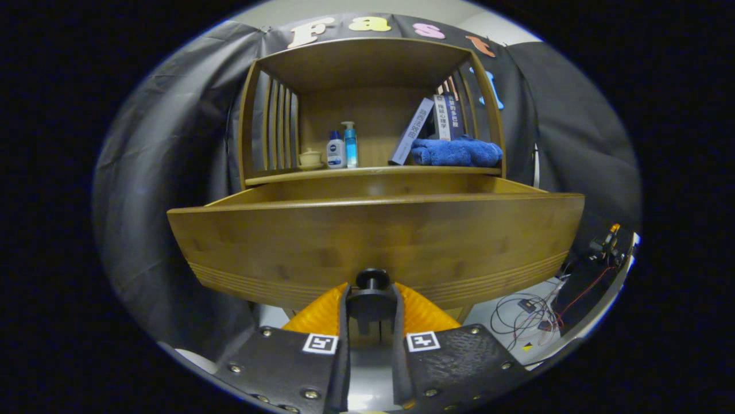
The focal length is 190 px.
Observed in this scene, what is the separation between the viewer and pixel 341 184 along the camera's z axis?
0.377 metres

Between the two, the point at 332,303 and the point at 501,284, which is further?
the point at 501,284

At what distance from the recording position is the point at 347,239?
0.499 feet

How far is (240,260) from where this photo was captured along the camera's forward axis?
165mm

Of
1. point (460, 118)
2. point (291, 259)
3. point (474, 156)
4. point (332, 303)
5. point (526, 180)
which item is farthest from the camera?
point (526, 180)

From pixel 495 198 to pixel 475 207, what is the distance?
0.077ft

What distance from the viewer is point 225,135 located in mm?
572

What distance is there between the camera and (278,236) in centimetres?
15.3

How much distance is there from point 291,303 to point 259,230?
0.334ft

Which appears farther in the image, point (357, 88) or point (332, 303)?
point (357, 88)

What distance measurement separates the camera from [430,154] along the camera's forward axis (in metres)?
0.337

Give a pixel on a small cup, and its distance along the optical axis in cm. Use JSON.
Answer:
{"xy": [311, 157], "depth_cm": 57.4}

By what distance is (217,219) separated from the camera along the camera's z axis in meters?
0.151

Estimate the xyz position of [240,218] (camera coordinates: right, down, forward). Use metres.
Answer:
(-0.125, 0.005, 0.149)

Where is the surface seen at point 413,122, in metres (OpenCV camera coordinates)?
(0.118, -0.297, 0.461)

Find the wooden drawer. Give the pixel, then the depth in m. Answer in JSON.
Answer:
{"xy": [373, 236], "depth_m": 0.150}

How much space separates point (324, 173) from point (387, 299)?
0.952ft

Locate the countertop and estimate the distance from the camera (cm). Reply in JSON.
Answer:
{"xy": [373, 171], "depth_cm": 34.0}

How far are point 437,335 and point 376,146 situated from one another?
67.3 cm

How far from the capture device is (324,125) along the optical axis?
62.0 centimetres

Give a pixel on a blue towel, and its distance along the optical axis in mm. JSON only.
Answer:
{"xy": [456, 151], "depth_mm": 326}

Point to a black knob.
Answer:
[372, 279]
